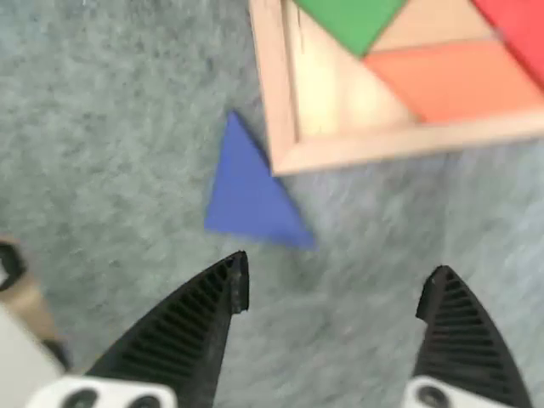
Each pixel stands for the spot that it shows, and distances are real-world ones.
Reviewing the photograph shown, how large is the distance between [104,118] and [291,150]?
6.9 centimetres

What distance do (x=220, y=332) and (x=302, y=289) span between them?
0.084 metres

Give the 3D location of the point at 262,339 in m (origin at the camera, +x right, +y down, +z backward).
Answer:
(-0.009, 0.067, -0.190)

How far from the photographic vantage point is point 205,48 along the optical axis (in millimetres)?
134

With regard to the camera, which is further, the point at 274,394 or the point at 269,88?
the point at 274,394

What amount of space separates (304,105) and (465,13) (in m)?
0.064

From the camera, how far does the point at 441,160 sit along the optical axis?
164 millimetres

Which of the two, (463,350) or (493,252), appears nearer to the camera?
(463,350)

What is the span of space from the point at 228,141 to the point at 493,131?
0.104 meters

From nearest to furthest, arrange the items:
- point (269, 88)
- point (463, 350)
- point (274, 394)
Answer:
point (463, 350), point (269, 88), point (274, 394)

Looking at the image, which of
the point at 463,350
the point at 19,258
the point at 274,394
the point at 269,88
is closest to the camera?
the point at 463,350

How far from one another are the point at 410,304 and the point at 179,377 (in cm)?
14.3

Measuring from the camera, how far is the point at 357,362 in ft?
0.676

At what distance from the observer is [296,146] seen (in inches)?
5.66

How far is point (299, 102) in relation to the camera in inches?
5.66

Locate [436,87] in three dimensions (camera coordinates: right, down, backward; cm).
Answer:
(5.8, -4.4, -14.3)

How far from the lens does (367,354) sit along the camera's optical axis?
204mm

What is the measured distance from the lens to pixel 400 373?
21.4 centimetres

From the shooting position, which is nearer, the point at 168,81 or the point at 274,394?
the point at 168,81

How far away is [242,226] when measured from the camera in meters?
0.162

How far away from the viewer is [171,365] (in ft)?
0.273

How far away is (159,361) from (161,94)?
3.66 inches

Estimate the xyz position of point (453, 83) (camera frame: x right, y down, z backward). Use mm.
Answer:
(64, -45, -144)
